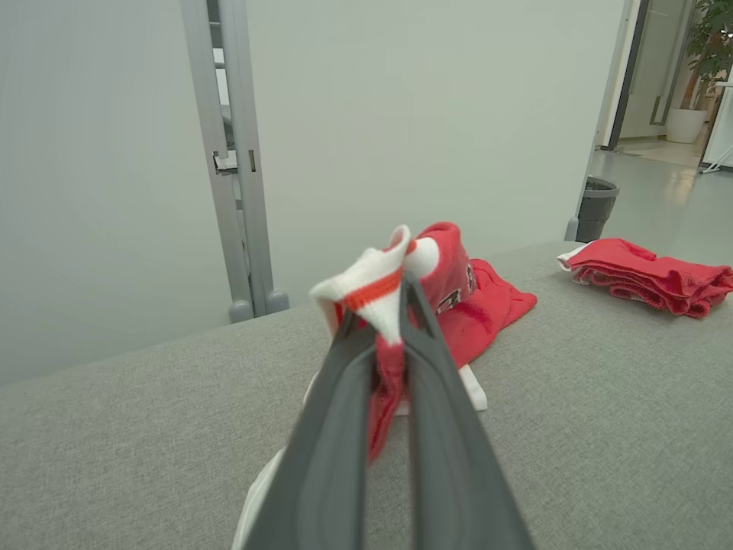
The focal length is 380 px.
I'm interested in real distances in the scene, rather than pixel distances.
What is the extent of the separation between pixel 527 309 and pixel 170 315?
0.560 m

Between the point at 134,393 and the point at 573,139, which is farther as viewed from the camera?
the point at 573,139

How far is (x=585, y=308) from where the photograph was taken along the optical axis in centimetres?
40.8

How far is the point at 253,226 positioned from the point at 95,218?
225 mm

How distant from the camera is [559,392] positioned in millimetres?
293

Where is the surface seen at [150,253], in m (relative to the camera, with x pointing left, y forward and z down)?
(0.336, 0.580, -0.034)

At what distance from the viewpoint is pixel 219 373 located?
326 mm

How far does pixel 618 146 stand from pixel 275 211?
4.307 meters

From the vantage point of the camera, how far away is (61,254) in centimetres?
52.3

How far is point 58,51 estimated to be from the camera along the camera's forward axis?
434 millimetres

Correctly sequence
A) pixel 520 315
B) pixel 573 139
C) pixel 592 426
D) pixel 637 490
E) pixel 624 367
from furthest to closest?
1. pixel 573 139
2. pixel 520 315
3. pixel 624 367
4. pixel 592 426
5. pixel 637 490

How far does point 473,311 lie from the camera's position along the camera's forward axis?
0.355 meters

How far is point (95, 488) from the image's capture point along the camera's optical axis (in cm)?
22.8

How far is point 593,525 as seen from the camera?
20.6 cm

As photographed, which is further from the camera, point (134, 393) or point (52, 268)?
point (52, 268)

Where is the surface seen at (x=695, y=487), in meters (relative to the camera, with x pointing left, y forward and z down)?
(-0.212, 0.225, 0.138)

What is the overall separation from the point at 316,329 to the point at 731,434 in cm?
35.1

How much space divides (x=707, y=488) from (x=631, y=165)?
373.9 cm

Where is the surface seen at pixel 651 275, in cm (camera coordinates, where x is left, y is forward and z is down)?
(-30.9, 38.4, 0.1)

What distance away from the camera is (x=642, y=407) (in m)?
0.280

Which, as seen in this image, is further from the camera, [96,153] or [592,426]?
[96,153]

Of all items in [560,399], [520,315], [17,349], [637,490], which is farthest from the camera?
[17,349]

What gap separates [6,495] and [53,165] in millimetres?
424
